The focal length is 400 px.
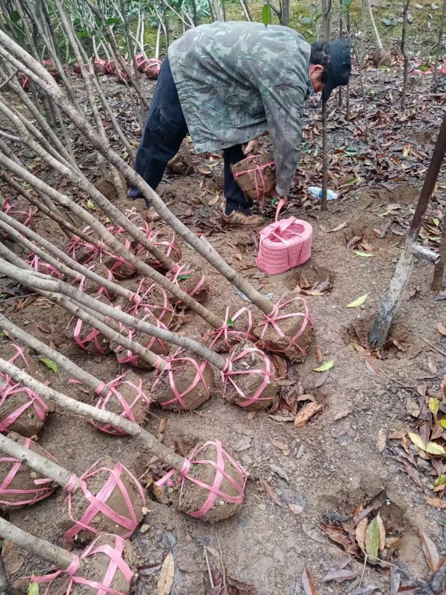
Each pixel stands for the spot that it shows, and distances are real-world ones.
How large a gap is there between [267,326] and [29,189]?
3.61m

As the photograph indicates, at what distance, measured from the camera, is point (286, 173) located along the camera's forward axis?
3.10 metres

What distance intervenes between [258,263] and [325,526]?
1.93m

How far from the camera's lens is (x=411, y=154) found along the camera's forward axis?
440 cm

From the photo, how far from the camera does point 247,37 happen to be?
9.16 ft

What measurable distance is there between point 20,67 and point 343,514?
7.46 ft

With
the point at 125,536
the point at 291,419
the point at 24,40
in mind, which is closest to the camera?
the point at 125,536

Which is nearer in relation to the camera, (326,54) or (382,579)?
(382,579)

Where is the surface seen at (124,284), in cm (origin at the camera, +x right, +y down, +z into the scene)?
(-79, -10, 320)

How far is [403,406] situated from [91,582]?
167cm

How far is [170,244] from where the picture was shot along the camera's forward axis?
309cm

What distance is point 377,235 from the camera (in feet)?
11.2

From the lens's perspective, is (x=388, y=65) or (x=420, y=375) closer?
(x=420, y=375)

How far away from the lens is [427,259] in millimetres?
2189

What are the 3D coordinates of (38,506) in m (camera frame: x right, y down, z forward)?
(-0.88, 1.00, 1.92)

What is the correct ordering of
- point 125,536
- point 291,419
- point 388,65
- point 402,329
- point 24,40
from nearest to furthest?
point 125,536, point 291,419, point 402,329, point 24,40, point 388,65

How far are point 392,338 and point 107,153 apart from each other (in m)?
1.99

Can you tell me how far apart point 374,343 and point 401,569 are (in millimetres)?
1230

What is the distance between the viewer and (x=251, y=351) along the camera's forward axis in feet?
6.91

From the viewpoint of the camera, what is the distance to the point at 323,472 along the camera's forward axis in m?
1.95

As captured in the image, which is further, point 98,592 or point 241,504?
point 241,504

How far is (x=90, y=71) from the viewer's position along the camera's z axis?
12.5 feet

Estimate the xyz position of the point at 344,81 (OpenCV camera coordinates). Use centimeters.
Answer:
(90, -160, 296)
